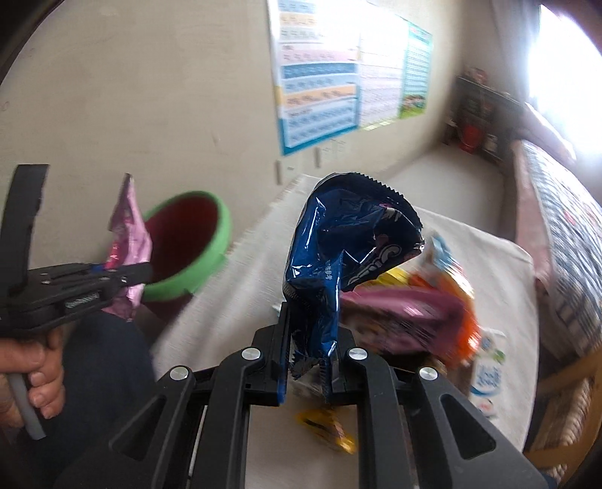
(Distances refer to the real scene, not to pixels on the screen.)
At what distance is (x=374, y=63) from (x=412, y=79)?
0.42 m

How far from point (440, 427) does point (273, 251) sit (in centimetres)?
32.3

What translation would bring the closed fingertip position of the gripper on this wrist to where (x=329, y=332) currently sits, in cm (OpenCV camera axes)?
(0.9, -0.7, -4.8)

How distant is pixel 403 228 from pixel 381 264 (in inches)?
0.82

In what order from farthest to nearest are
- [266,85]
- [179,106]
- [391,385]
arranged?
[266,85], [179,106], [391,385]

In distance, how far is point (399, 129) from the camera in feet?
3.51

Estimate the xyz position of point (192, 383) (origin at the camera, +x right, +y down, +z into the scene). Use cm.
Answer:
(-3.5, 4.2, 6.1)

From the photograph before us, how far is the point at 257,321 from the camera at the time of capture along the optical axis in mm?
277

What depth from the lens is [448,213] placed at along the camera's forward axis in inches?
42.49

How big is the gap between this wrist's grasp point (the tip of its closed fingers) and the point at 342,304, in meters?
0.10

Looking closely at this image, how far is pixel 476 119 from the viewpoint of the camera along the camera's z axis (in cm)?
142.5

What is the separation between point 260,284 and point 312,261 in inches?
8.98

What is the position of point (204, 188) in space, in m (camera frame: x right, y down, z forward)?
(-0.253, -0.172, 0.550)

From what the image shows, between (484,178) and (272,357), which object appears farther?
(484,178)

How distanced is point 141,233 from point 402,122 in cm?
133.3

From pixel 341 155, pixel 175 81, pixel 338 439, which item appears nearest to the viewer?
pixel 338 439

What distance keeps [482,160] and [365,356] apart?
8.056ft

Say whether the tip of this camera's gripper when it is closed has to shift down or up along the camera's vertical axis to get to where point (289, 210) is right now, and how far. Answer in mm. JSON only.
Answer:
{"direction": "up", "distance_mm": 114}

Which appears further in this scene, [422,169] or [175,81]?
[422,169]

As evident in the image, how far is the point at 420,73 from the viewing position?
34.73 inches

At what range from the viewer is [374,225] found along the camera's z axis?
4.09 inches

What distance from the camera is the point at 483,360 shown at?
0.18 metres

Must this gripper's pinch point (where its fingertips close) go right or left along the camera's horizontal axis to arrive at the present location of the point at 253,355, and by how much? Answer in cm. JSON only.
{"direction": "left", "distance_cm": 1.8}

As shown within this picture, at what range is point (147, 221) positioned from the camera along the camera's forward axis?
1.339ft

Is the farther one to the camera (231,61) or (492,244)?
(231,61)

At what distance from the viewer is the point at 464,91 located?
1.38m

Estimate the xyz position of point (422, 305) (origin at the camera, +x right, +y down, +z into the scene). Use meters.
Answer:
(0.107, 0.045, 0.181)
